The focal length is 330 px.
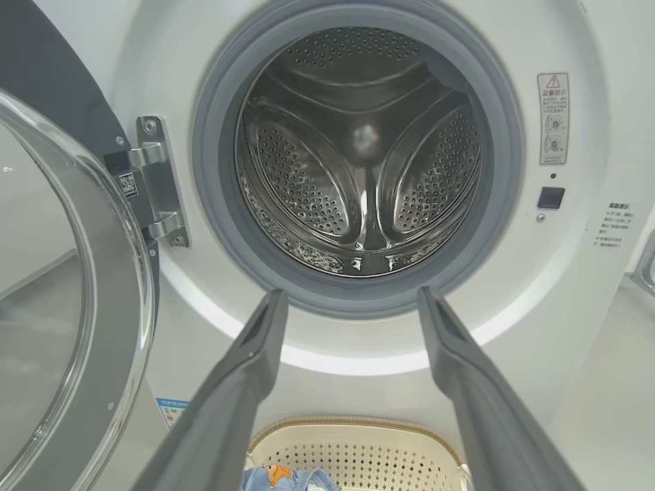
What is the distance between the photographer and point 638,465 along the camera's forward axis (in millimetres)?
496

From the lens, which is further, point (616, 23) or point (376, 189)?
point (376, 189)

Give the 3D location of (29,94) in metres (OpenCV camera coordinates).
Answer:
(-0.187, -0.095, 0.215)

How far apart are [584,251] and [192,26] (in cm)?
42.1

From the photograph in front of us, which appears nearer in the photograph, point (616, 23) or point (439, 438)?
point (616, 23)

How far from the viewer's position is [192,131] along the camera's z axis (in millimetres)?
345

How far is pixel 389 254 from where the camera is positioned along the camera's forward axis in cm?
39.3

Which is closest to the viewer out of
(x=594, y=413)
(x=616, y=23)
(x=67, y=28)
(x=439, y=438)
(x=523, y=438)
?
(x=523, y=438)

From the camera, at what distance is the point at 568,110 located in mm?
285

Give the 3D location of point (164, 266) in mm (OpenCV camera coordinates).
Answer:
(-191, 25, 401)

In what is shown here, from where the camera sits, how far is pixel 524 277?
1.159 ft

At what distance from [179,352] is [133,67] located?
0.33 m

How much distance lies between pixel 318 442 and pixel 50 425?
12.53 inches

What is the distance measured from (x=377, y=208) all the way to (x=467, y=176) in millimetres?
100

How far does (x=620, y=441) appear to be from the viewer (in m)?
0.54

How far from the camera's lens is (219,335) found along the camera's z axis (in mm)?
419

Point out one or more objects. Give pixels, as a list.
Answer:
- washing machine door (11,273)

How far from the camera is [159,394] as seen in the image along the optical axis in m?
0.48
